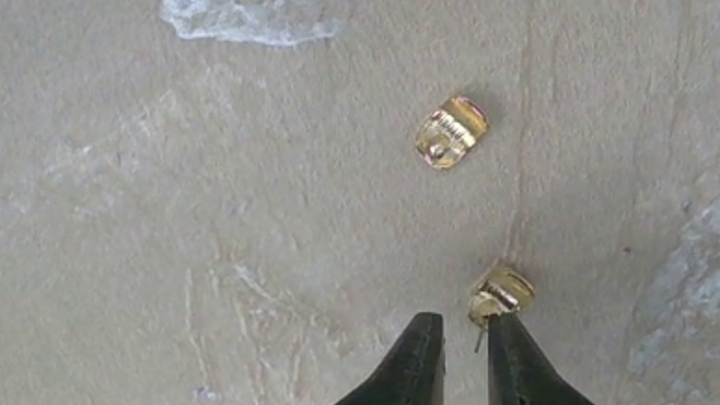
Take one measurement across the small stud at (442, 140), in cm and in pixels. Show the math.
Real size ≈ 1.4 cm
Edge pixels: (424, 159), (475, 108)
Apparent size = √((475 - 424)² + (159 - 108)²) = 72 px
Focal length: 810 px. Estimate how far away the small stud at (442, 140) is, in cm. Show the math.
Depth = focal length · real size / apparent size = 810 · 1.4 / 72 = 15.8 cm
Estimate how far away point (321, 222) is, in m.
0.161
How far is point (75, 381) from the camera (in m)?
0.175
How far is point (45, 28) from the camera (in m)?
0.149
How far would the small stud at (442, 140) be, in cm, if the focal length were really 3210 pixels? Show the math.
Depth = focal length · real size / apparent size = 3210 · 1.4 / 72 = 62.4 cm
